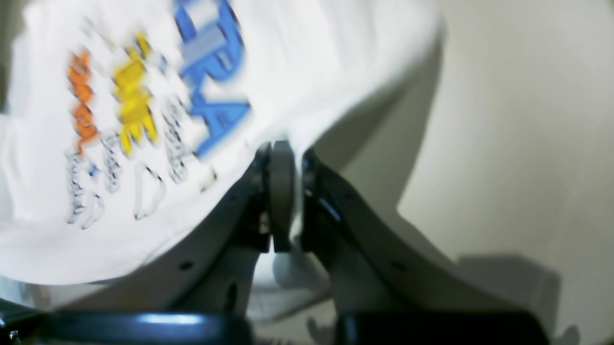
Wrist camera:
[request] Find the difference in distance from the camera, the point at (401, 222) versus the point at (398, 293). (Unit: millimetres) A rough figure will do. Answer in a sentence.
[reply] Depth-wise, the point at (401, 222) exceeds the point at (398, 293) by 128 millimetres.
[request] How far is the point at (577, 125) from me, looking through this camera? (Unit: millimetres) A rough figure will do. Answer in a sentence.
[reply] By my estimate, the point at (577, 125) is 141 millimetres from the camera.
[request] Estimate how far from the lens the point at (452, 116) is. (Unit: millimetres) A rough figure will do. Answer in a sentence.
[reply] The point at (452, 116) appears at a camera distance of 167 millimetres.
